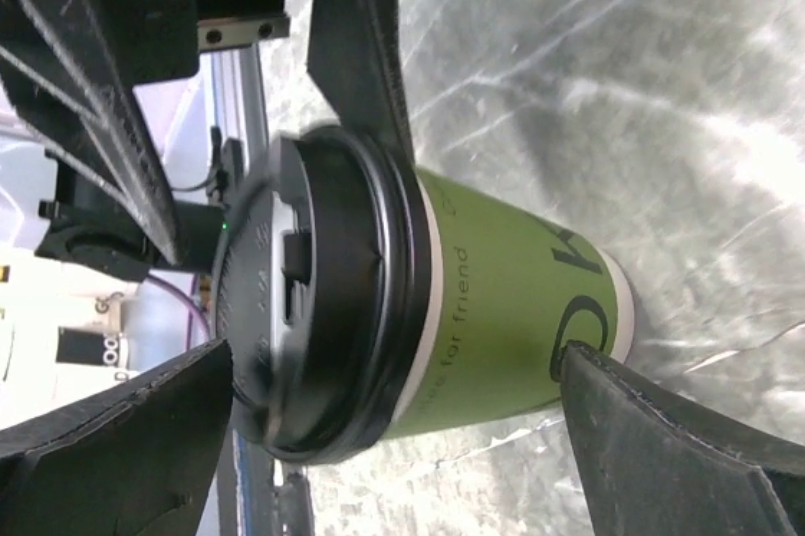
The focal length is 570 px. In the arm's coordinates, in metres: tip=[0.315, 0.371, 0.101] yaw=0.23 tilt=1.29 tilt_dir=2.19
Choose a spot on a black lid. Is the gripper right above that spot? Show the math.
Black lid: pixel (322, 266)
Going straight down, the gripper lands at: (597, 366)
Error right in the image ≈ 0.024 m, ignoring height (the point only appears left of the landing spot because of the viewpoint)
Error up in the image ≈ 0.013 m
Image right, in the arm's axes = (cos(yaw), sin(yaw)) = (cos(0.23), sin(0.23)) = (0.974, 0.228)
Image up, in the arm's axes = (-sin(yaw), cos(yaw)) = (-0.228, 0.974)
Move = error right × image right + error up × image up = 0.024 × (0.974, 0.228) + 0.013 × (-0.228, 0.974) = (0.020, 0.018) m
Target = tip + move = (0.315, 0.371) + (0.020, 0.018) = (0.335, 0.389) m
Distance to move = √(0.020² + 0.018²) = 0.027 m
Lined up (within 0.02 m)? 0.027 ≥ 0.02, so no
